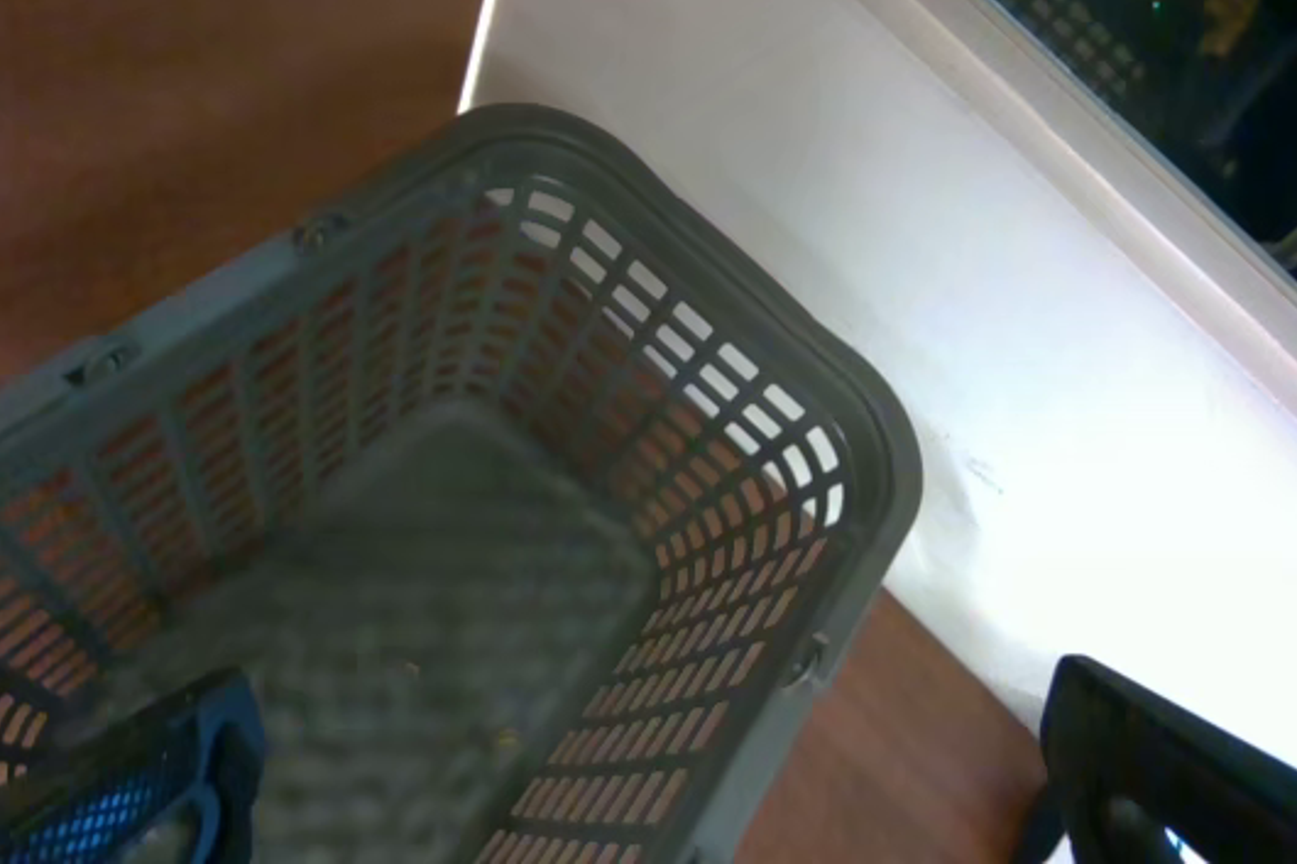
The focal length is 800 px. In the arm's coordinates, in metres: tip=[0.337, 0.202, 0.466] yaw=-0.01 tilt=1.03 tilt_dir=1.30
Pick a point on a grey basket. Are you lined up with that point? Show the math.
Grey basket: at (512, 285)
Spot straight below the gripper: (340, 839)
Offset right in the picture ≈ 0.032 m
Offset up in the picture ≈ 0.314 m
Picture right, in the arm's axes = (cos(yaw), sin(yaw)) = (cos(-0.01), sin(-0.01)) = (1.000, -0.010)
Picture up, in the arm's axes = (-sin(yaw), cos(yaw)) = (0.010, 1.000)
Move = offset right * picture right + offset up * picture up = 0.032 * (1.000, -0.010) + 0.314 * (0.010, 1.000) = (0.035, 0.314) m
Goal = tip + move = (0.337, 0.202) + (0.035, 0.314) = (0.372, 0.516) m
Distance to move = sqrt(0.035^2 + 0.314^2) = 0.316 m
Lined up (within 0.02 m)? 0.316 >= 0.02, so no
